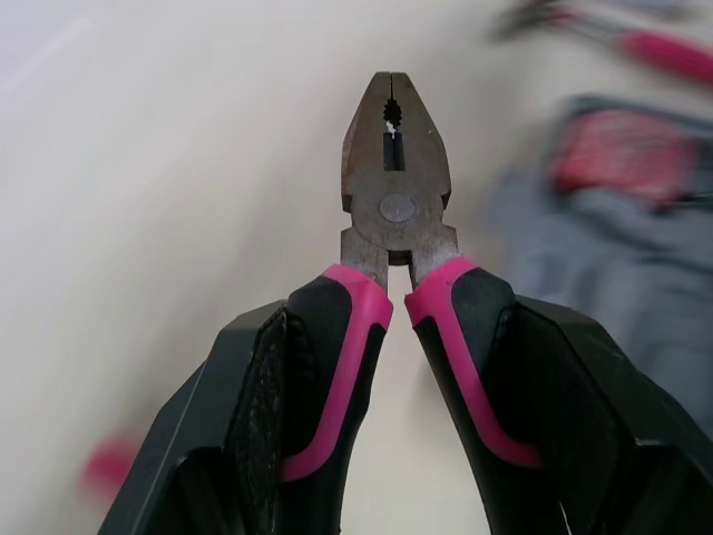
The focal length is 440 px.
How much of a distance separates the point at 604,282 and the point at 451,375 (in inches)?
5.74

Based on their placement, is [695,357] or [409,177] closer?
[409,177]

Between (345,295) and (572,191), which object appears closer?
(345,295)

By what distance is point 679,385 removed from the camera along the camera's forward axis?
0.551 ft

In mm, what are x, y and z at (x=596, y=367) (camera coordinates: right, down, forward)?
(33, 13, 61)

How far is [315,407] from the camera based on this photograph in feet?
0.245

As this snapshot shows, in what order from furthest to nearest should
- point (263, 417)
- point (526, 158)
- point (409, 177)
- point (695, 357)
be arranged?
point (526, 158), point (695, 357), point (409, 177), point (263, 417)

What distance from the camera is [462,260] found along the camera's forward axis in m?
0.093

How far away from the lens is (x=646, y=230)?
7.89 inches

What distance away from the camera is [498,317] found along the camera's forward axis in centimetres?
8.1

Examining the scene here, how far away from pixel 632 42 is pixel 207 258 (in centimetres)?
28.8

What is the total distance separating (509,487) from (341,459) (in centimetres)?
2.7

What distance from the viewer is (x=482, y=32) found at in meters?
0.289

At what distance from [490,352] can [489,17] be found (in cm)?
29.8

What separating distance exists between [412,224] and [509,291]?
2.7 centimetres

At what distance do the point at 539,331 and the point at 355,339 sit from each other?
0.032m

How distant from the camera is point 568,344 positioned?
6.5 cm

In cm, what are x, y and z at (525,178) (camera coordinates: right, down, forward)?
(8.2, -4.6, 21.9)

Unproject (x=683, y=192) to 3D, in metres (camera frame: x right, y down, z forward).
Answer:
(0.154, -0.038, 0.208)

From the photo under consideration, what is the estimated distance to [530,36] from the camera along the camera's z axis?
0.930 feet

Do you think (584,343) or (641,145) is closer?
(584,343)

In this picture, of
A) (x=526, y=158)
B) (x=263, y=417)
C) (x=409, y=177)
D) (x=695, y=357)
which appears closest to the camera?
(x=263, y=417)

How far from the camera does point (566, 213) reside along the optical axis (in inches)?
8.13
